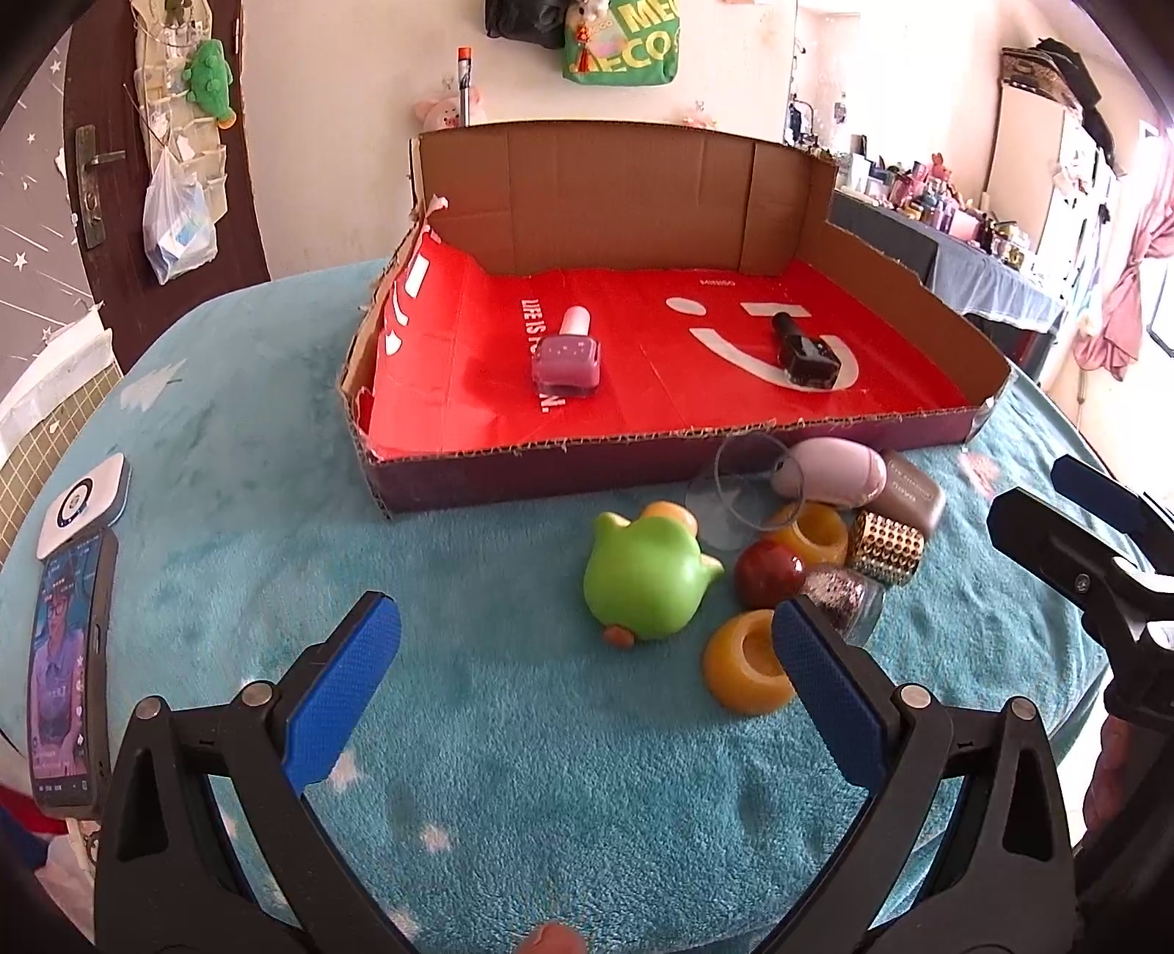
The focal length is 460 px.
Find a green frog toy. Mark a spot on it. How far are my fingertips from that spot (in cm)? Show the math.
Where the fingertips would meet: pixel (581, 589), depth ≈ 13.1 cm
Green frog toy: pixel (646, 581), depth ≈ 13.4 cm
Forward = object depth − fingertip depth = 13.4 − 13.1 = 0.3 cm
Right of the fingertips ≈ 2.0 cm
Down from the fingertips ≈ -0.1 cm
Straight-line distance = √(forward² + right² + down²) = √(0.3² + 2.0² + (-0.1)²) = 2.0 cm
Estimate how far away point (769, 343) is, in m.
0.29
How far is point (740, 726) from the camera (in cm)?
12.3
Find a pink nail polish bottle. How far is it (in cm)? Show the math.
Pixel: (564, 369)
Opposite edges: (534, 351), (599, 351)
Apparent size = 599 − 534 = 65 px
Real size ≈ 3.4 cm
Depth = focal length × real size / apparent size = 460 × 3.4 / 65 = 24.1 cm
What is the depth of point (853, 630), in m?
0.12
